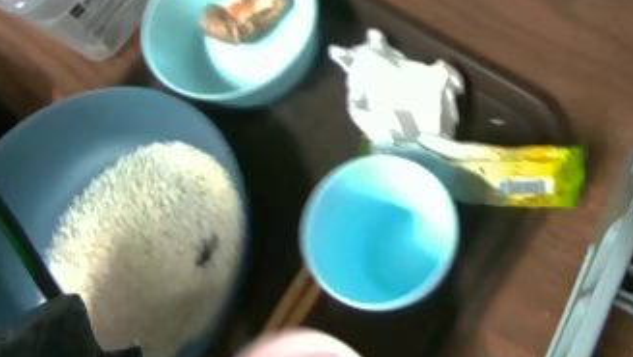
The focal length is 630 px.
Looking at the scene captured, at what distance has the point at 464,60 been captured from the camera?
1.380 ft

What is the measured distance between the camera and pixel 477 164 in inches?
13.26

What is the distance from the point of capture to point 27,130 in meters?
0.45

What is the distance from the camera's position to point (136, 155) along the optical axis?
1.514ft

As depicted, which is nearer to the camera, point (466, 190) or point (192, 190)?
point (466, 190)

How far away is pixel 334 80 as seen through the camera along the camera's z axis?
1.456ft

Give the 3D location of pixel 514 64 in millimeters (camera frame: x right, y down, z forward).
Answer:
(136, -78, 411)

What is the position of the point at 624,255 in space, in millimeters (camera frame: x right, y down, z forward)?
(137, 35, 266)

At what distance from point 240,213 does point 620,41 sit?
281 mm

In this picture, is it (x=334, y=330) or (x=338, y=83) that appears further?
(x=338, y=83)

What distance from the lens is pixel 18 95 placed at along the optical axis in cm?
51.8

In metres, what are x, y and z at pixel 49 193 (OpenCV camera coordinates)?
(-0.180, 0.009, 0.465)

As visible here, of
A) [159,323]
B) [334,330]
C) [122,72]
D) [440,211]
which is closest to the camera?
[440,211]

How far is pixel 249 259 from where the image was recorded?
42.0 cm

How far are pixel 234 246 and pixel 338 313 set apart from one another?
82mm

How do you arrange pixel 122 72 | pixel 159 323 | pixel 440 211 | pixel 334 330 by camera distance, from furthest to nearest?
pixel 122 72 > pixel 159 323 > pixel 334 330 > pixel 440 211

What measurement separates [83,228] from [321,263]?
0.18 m

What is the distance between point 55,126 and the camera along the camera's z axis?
1.464 feet

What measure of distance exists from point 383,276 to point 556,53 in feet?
0.63

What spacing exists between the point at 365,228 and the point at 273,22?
0.567 ft

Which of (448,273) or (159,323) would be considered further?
(159,323)

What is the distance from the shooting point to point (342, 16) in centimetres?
45.9

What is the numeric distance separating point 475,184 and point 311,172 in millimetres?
119
